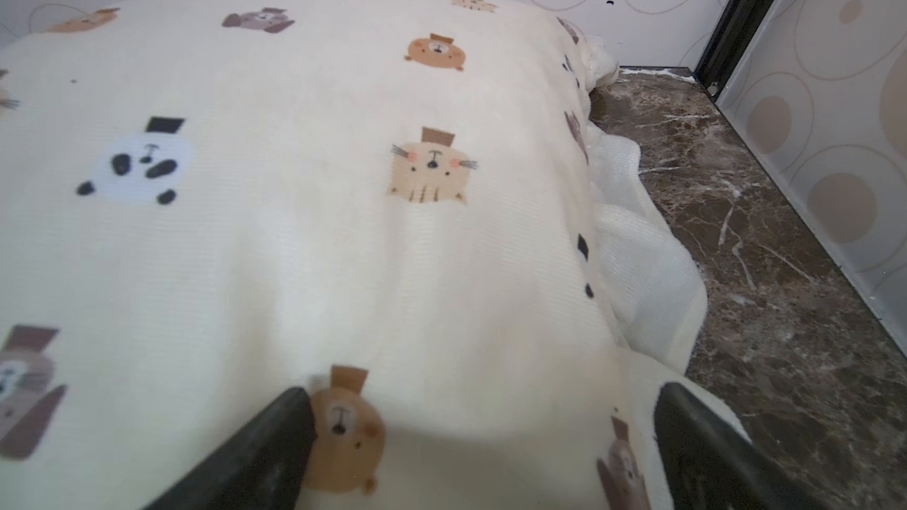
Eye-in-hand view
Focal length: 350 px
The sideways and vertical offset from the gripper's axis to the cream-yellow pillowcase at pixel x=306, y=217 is 2.1 inches left and 1.5 inches up.
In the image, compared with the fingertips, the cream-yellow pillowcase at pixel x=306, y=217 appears higher.
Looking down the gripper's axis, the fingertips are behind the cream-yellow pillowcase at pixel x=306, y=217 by 1.2 inches.
